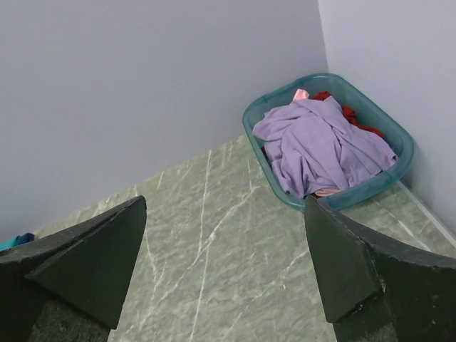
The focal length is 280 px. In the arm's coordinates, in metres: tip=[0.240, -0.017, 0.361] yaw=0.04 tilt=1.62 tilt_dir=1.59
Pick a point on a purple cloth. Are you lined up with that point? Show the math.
Purple cloth: at (317, 151)
Going straight down, the gripper lands: below the picture
Error right in the picture ≈ 0.057 m
Error up in the picture ≈ 0.290 m
Picture right, in the arm's axes = (cos(yaw), sin(yaw)) = (cos(0.04), sin(0.04)) = (0.999, 0.040)
Picture up, in the arm's axes = (-sin(yaw), cos(yaw)) = (-0.040, 0.999)
Move = error right × picture right + error up × picture up = 0.057 × (0.999, 0.040) + 0.290 × (-0.040, 0.999) = (0.045, 0.292) m
Target = tip + move = (0.240, -0.017) + (0.045, 0.292) = (0.285, 0.275) m
Length of the move = √(0.045² + 0.292²) = 0.295 m
Lined up (within 0.02 m)? 0.295 ≥ 0.02, so no
